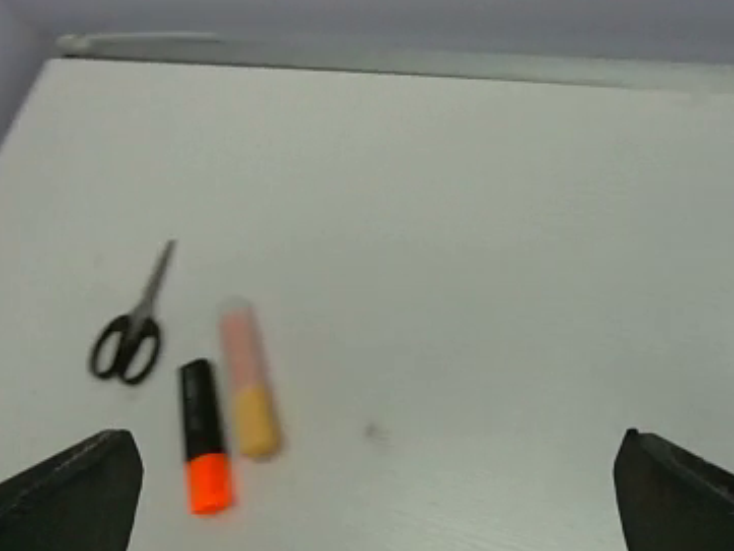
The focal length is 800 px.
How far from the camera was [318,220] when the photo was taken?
0.571 metres

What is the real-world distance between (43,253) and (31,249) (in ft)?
0.052

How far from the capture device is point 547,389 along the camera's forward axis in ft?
1.461

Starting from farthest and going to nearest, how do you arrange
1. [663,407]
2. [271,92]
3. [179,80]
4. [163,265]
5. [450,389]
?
[179,80], [271,92], [163,265], [450,389], [663,407]

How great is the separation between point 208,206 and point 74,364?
157mm

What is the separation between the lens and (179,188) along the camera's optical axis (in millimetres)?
645

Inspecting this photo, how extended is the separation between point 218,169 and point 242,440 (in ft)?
0.777

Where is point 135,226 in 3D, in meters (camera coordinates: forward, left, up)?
(0.645, 0.185, 0.038)

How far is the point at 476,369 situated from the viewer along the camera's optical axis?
0.469m

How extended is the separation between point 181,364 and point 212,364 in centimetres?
2.3

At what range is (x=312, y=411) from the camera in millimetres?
500

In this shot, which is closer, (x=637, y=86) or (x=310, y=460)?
(x=310, y=460)

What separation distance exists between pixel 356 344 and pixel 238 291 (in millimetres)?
108

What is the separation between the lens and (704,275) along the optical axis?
0.440m

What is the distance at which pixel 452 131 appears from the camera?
55.9cm

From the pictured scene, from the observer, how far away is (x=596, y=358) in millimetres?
443

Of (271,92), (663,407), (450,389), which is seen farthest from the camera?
(271,92)

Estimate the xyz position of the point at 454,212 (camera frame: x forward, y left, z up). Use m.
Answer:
(0.528, -0.057, 0.040)

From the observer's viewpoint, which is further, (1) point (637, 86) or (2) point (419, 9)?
(2) point (419, 9)

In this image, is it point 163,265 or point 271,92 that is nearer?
point 163,265

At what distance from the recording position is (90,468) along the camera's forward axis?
0.126 meters

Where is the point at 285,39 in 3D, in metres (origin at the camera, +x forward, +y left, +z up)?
(0.677, 0.067, 0.194)

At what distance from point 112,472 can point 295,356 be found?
1.275ft
